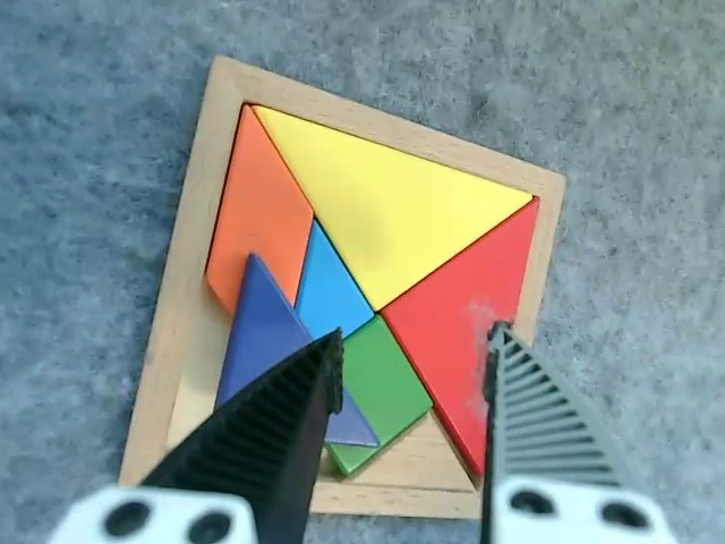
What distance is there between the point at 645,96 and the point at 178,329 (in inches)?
7.64

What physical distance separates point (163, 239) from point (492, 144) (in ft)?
0.369

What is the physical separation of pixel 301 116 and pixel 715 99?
186 mm

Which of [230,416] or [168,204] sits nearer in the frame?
[230,416]

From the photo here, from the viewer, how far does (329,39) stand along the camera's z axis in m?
0.156

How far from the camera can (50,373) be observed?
13.3 cm

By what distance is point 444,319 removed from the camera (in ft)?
0.537

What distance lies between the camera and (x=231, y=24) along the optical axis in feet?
0.479

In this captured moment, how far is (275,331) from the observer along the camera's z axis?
0.459 ft

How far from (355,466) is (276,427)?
65 mm

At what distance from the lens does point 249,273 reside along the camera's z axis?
13.9cm

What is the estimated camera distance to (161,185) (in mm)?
141

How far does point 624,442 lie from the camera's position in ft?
0.678

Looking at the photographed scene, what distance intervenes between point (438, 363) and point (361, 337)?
2.8 cm

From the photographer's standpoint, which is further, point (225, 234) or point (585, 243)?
point (585, 243)

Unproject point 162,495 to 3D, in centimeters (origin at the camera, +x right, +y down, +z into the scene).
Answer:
(-3.0, 3.3, 7.6)

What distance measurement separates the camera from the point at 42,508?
0.134 meters

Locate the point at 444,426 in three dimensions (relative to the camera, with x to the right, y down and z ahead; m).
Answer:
(0.026, 0.050, 0.165)

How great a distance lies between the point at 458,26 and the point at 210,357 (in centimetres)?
13.3

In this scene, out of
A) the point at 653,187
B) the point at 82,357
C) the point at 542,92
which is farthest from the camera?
the point at 653,187

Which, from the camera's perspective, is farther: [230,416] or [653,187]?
[653,187]

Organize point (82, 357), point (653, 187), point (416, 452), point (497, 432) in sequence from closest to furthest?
point (497, 432) < point (82, 357) < point (416, 452) < point (653, 187)

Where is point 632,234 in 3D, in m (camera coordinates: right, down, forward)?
(0.107, -0.015, 0.204)
